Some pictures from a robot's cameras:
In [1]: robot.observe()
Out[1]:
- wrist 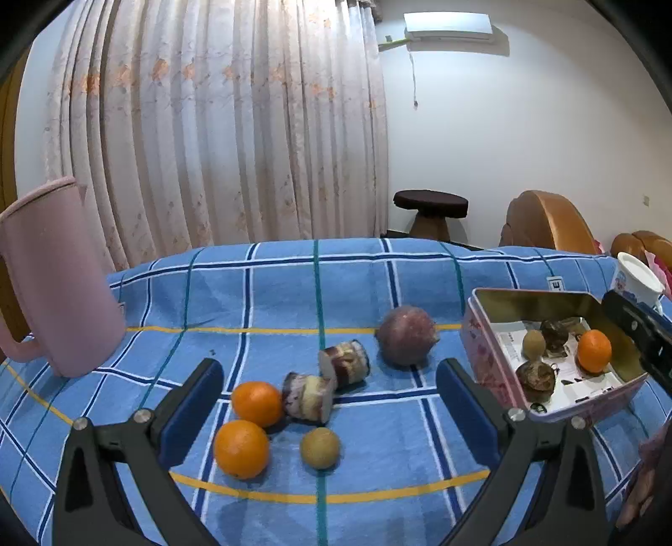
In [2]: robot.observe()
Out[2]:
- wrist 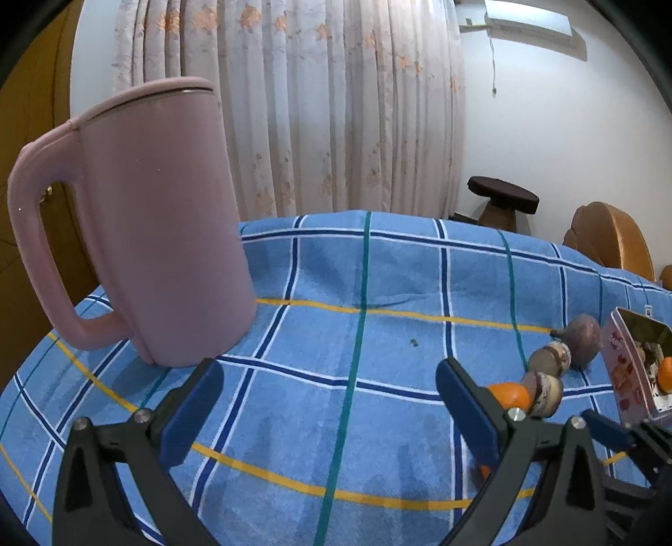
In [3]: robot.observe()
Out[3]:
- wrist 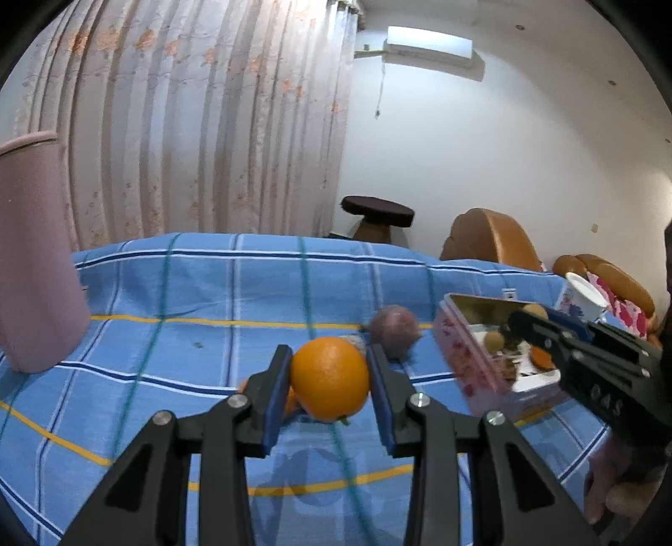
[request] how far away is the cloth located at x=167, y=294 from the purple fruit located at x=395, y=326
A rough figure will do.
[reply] 23 centimeters.
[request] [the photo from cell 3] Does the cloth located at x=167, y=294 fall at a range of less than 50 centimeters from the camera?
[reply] Yes.
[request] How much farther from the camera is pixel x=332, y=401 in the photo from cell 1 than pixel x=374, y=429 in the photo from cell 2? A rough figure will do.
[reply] 4 centimeters.
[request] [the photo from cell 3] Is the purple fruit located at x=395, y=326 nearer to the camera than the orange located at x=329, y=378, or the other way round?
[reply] The orange.
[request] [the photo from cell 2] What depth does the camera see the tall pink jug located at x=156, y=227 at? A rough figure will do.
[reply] 13 centimeters.
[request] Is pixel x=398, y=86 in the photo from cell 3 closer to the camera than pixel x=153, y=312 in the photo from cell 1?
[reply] No.
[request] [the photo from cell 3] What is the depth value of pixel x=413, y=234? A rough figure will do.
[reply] 244 centimeters.
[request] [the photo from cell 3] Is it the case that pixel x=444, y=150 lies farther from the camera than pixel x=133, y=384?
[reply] Yes.
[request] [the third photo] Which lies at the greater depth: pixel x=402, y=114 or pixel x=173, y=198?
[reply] Pixel x=402, y=114.
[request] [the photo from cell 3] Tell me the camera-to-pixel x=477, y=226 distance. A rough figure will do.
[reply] 136 centimeters.
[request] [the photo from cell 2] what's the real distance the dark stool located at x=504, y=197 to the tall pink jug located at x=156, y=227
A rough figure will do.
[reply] 198 centimeters.
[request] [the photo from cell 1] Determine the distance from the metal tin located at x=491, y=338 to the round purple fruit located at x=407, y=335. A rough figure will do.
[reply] 7 centimeters.
